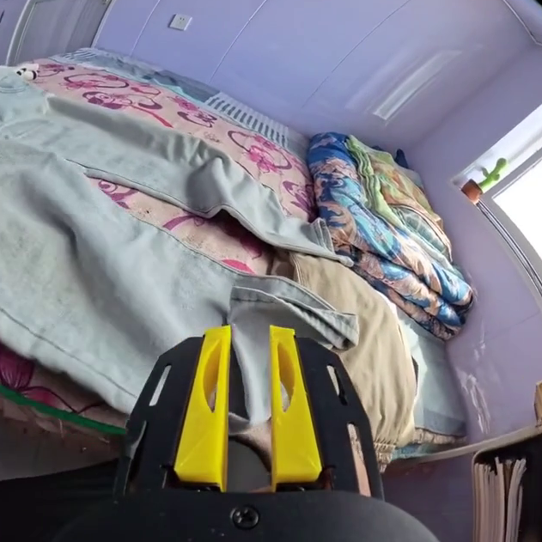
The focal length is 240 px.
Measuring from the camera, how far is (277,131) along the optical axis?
1.288 meters

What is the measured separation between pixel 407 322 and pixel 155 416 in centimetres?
86.0

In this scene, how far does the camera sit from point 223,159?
0.503 metres

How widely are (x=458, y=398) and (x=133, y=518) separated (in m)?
1.016

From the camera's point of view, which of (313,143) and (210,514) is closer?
(210,514)

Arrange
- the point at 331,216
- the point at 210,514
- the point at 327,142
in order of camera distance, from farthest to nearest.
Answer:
the point at 327,142 → the point at 331,216 → the point at 210,514

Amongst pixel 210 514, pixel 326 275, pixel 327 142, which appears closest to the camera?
pixel 210 514

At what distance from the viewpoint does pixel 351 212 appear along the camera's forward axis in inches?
26.22

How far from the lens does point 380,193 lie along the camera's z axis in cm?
85.4

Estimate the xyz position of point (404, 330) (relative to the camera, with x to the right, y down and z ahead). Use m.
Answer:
(0.444, 0.172, 0.715)

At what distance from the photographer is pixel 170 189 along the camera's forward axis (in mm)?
417

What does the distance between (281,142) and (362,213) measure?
0.736 metres

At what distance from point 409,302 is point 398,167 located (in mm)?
987

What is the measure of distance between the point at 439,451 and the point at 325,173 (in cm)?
101.0

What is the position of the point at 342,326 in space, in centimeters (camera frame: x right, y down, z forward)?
(9.9, 7.3, 31.8)

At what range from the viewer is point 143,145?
1.457 feet

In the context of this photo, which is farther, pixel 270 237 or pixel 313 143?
pixel 313 143

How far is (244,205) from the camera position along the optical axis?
0.486m

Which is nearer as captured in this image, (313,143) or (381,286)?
(381,286)

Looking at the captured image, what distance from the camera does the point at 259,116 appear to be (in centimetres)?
131.6

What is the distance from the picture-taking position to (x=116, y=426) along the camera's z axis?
0.190 metres

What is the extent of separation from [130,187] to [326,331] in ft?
1.283

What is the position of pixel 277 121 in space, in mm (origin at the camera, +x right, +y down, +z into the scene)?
(57, -977, 1460)
